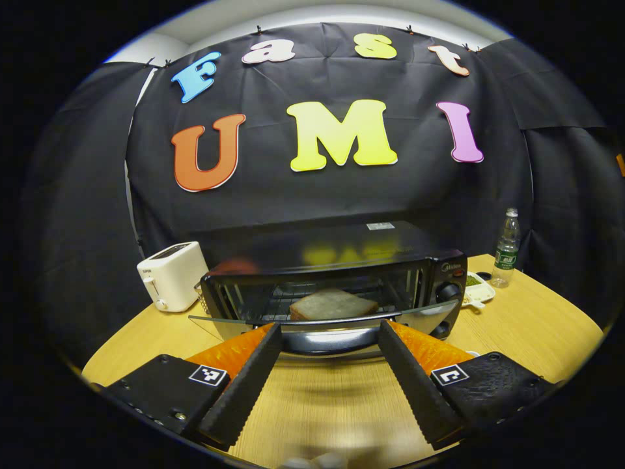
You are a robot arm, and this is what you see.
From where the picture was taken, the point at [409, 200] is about 57 cm away.
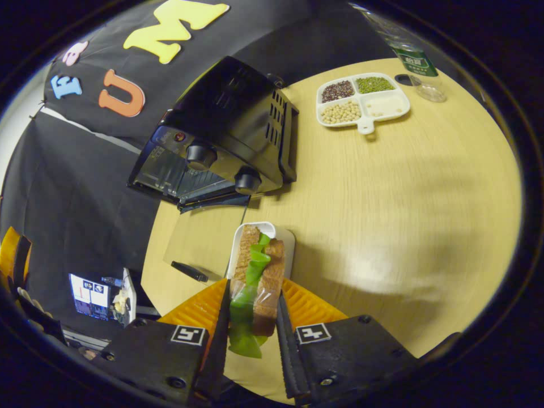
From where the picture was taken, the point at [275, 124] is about 25 cm away.
